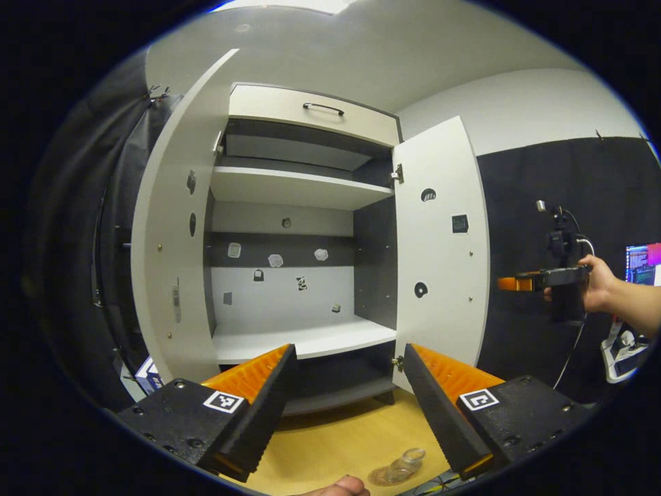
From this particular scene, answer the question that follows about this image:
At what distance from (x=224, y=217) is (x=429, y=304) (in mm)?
631

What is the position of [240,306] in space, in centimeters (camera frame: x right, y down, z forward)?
(-28.2, 20.4, 62.1)

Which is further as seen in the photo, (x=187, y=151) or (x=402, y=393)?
(x=402, y=393)

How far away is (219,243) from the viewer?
612 mm

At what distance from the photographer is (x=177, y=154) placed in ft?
0.549

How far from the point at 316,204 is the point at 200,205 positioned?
0.438 meters

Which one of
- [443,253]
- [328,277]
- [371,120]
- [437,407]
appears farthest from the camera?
[328,277]

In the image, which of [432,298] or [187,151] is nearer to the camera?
[187,151]

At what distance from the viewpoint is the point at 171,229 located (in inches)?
7.42

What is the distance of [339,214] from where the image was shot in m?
0.786

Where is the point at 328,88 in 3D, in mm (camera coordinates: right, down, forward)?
(-73, -1808, 1656)

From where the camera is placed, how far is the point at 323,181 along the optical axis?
505 mm

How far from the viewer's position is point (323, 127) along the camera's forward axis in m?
0.487

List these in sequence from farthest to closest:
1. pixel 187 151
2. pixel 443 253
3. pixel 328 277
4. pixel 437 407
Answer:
pixel 328 277 > pixel 443 253 > pixel 187 151 > pixel 437 407

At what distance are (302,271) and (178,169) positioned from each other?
0.567m

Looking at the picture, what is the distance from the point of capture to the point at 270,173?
0.453m

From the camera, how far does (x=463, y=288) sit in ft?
1.199

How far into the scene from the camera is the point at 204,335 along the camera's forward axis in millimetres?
303

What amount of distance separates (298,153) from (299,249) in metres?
0.359

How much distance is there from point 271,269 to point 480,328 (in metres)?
0.594

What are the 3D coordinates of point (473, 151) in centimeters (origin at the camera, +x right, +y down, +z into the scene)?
(29.4, -23.6, 35.0)

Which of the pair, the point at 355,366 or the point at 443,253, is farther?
the point at 355,366

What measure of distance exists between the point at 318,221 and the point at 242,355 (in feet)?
1.739
